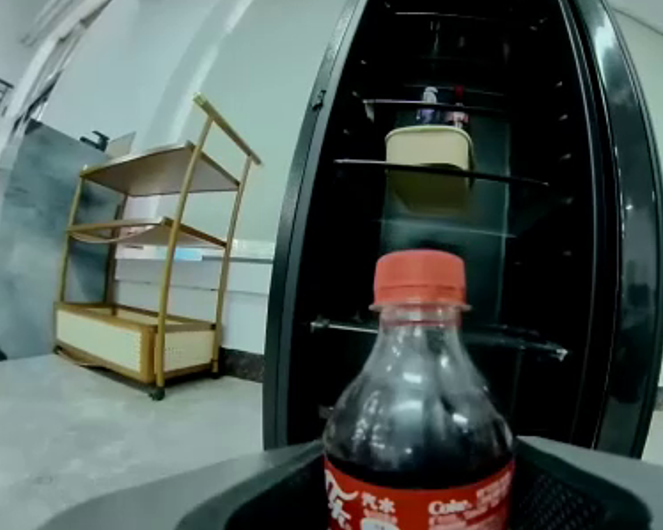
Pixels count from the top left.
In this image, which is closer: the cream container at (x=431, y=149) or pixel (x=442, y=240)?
cream container at (x=431, y=149)

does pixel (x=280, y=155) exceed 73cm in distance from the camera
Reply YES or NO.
YES.

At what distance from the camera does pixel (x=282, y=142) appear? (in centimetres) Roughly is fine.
126

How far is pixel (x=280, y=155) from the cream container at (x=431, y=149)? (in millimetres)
1068

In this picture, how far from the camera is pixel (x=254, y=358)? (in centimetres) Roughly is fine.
91

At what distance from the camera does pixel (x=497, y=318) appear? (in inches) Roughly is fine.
19

